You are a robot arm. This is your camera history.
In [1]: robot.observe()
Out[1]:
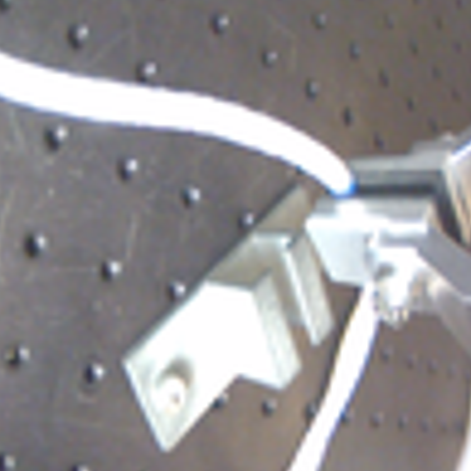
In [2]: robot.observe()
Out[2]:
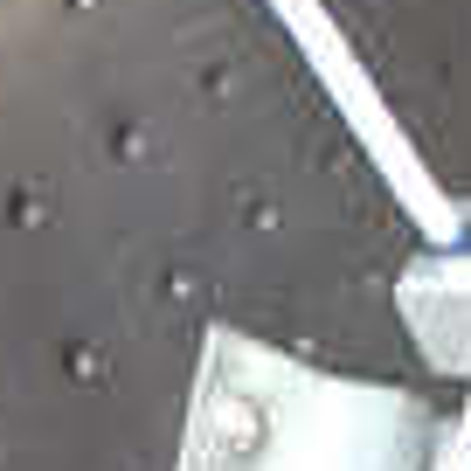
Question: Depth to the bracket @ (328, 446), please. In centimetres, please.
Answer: 16.4 cm

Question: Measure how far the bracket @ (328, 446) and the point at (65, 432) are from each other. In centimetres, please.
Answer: 6.1 cm

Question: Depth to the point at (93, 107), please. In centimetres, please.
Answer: 14.2 cm

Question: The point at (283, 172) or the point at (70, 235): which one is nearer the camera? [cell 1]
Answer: The point at (70, 235)

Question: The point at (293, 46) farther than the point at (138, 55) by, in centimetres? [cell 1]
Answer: 4.3 cm

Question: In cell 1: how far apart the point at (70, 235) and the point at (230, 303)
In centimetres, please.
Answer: 5.3 cm

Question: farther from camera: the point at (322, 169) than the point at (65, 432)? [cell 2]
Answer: Yep

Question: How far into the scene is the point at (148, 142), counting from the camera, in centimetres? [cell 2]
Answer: 14.9 cm

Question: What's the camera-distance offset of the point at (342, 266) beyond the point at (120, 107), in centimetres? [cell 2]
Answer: 3.0 cm

